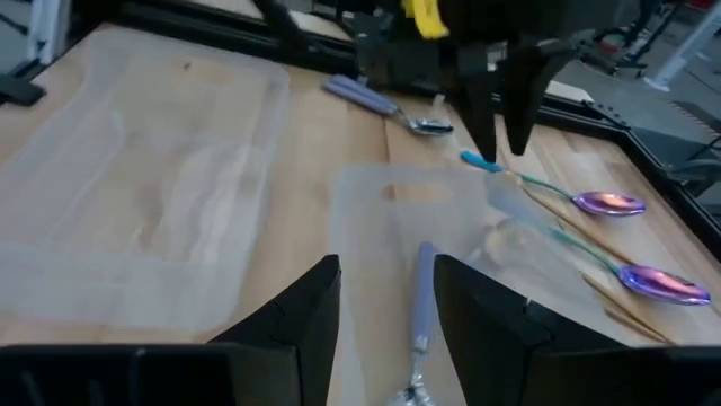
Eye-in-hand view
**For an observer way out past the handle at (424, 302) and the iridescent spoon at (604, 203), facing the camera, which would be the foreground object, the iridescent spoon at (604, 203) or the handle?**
the iridescent spoon

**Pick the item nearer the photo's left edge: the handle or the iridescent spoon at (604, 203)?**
the handle

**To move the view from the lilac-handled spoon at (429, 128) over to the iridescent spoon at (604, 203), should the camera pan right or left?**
right

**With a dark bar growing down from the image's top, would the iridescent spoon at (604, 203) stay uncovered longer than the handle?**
no

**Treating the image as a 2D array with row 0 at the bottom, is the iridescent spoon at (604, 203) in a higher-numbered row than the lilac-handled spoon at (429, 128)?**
no

